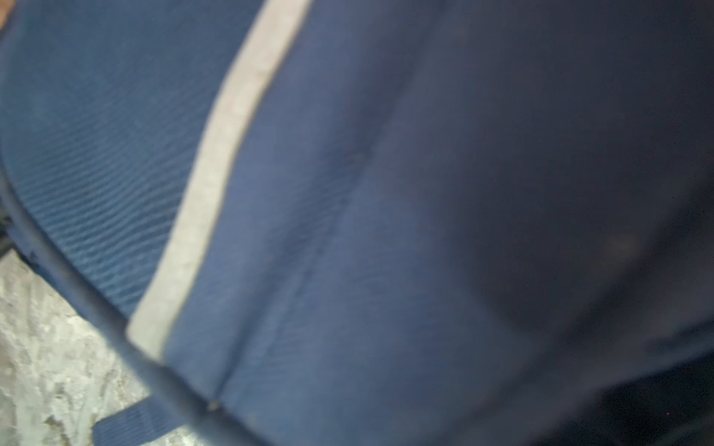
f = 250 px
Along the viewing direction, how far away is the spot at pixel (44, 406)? approx. 8.4 in
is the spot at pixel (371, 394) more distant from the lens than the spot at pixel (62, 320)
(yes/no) no
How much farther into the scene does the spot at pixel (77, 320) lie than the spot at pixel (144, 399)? approx. 1.5 in
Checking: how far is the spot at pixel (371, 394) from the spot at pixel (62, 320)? approx. 12.1 in
